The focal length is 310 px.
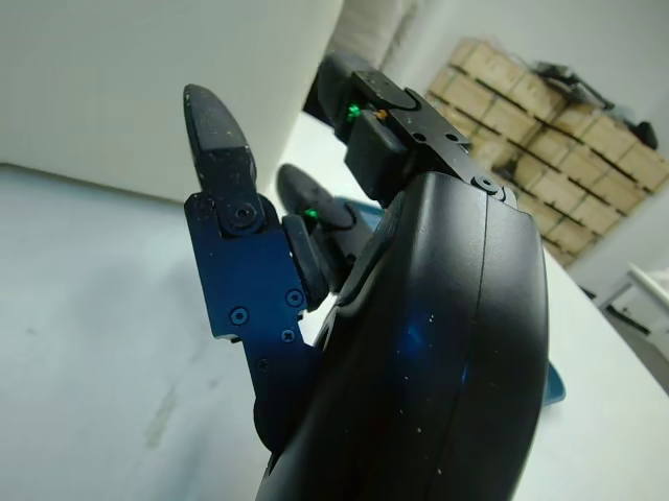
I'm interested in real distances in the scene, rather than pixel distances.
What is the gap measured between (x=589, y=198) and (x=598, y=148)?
619 millimetres

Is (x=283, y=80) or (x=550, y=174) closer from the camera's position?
(x=283, y=80)

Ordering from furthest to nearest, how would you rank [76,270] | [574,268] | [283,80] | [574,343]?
[574,268] > [574,343] > [283,80] > [76,270]

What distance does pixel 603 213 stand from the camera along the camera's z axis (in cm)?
397.2

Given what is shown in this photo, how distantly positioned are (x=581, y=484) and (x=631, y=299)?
17.689 ft

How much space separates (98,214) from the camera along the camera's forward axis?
18.5cm

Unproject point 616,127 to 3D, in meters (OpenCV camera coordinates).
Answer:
(3.382, -1.355, 3.539)

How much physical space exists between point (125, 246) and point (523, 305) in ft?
0.625

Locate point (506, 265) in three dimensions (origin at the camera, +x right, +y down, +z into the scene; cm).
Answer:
(3.9, 0.4, 6.7)

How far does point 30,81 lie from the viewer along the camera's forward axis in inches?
5.93

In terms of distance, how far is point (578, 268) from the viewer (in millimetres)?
4292

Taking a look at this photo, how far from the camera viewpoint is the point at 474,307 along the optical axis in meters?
0.060

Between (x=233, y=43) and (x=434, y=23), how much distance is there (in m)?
3.896

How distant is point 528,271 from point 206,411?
5.28 inches

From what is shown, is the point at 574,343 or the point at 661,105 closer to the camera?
the point at 574,343

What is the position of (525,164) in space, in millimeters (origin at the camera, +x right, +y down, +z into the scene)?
(2557, -1023, 3956)

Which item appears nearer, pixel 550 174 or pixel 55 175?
pixel 55 175

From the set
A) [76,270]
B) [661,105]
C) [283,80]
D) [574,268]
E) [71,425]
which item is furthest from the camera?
[574,268]

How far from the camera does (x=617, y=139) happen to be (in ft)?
11.754

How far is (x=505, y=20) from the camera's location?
3.103m

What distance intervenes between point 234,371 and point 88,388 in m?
0.059

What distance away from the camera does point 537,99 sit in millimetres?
3548

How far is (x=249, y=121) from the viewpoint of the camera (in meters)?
0.192
